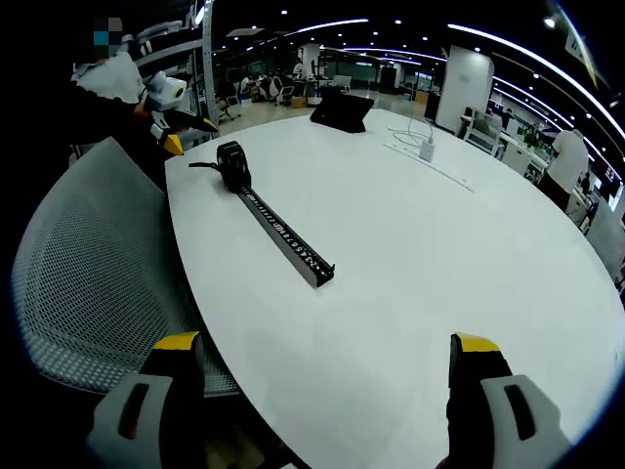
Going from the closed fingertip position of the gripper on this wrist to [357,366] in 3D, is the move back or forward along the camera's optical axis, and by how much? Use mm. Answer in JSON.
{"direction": "forward", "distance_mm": 48}

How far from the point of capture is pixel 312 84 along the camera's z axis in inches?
151.55

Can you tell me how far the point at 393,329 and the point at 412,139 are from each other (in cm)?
70.0

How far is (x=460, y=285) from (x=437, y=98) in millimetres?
5797

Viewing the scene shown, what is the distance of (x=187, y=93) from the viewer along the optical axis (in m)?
0.884

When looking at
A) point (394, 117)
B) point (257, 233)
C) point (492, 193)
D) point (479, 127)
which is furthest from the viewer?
point (479, 127)

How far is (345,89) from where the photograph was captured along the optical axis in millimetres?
4296

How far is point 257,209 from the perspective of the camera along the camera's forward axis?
1.025 feet

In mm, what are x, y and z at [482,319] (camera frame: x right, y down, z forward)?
(215, 105, 197)

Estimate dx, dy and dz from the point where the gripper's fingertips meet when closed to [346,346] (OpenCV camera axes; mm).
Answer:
(22, 46, 63)

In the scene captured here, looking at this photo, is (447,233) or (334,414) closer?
(334,414)

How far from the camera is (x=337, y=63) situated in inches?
157.41

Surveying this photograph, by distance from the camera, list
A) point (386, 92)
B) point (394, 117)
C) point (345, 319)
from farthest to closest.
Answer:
point (386, 92) → point (394, 117) → point (345, 319)

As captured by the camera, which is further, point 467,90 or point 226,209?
point 467,90

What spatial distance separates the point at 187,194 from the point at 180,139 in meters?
0.823

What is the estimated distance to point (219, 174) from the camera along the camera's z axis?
1.391 feet

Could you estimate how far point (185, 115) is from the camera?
315mm

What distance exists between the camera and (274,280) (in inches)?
9.43

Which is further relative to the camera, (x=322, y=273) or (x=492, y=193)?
(x=492, y=193)

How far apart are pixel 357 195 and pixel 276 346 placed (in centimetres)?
28.2

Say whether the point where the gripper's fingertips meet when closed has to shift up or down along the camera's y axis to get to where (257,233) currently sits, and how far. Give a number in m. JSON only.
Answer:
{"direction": "up", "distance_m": 0.072}

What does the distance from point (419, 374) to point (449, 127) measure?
556.5cm

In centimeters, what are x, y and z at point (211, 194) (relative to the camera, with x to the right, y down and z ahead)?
(-21.7, -8.9, 36.5)

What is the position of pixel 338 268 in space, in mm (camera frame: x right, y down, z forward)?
(22, 35, 255)

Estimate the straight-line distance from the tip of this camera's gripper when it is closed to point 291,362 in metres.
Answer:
0.083

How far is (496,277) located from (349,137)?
0.558 metres

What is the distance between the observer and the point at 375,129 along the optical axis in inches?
27.07
